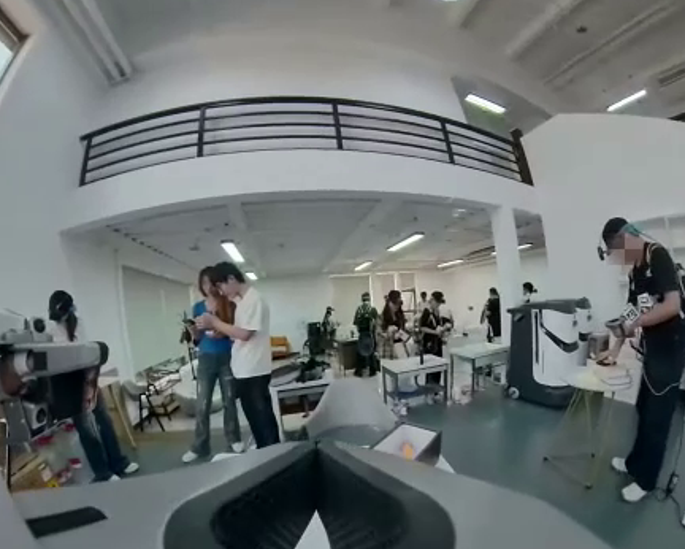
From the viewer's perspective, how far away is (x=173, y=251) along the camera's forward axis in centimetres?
396.1

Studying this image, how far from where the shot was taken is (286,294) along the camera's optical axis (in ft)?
20.58

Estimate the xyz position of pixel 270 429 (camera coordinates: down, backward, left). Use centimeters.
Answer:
(107.2, -141.1, 50.0)

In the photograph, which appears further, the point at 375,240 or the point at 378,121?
the point at 375,240

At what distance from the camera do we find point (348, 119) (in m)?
2.77

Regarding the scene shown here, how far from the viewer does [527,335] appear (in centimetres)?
220.2

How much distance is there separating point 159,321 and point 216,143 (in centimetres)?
348.7

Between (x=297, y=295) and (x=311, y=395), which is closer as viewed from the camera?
(x=311, y=395)

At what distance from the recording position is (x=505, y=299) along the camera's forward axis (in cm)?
290.7

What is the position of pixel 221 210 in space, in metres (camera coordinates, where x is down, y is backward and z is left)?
(-0.868, -2.885, 1.518)

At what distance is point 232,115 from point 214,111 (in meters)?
0.22

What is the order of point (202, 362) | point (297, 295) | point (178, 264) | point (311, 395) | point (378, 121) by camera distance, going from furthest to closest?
point (297, 295)
point (178, 264)
point (378, 121)
point (311, 395)
point (202, 362)

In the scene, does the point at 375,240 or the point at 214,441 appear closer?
the point at 214,441

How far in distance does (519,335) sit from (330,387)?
2.27 metres

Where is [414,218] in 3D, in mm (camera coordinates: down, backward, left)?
(-964, -4081, -1210)

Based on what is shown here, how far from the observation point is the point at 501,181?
119.25 inches

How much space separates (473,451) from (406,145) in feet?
10.73

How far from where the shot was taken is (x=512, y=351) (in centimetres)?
233.9

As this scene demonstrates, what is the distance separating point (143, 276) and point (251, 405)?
3.62 meters

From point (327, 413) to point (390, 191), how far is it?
221.7 cm

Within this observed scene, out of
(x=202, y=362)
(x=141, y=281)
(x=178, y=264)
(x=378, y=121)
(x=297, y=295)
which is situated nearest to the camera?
(x=202, y=362)

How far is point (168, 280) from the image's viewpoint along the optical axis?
14.497 feet

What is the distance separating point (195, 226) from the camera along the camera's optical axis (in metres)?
3.17
